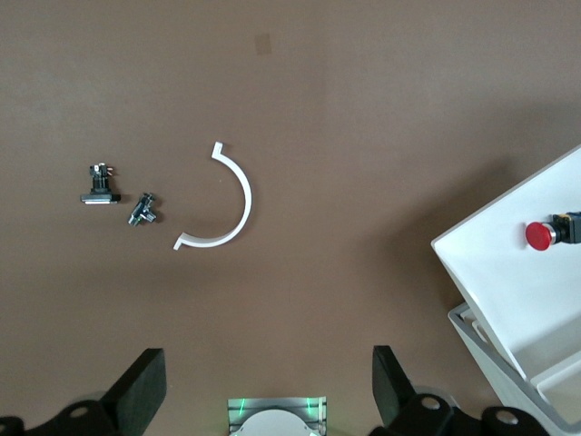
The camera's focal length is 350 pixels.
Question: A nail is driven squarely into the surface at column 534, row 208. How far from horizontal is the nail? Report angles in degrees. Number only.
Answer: 85

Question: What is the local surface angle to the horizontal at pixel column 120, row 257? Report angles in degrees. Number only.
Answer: 0

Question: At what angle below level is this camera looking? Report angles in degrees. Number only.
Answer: 77

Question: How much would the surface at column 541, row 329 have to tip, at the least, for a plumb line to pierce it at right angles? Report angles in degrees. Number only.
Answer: 22

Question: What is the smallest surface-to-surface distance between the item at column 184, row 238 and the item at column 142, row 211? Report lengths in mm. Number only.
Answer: 47

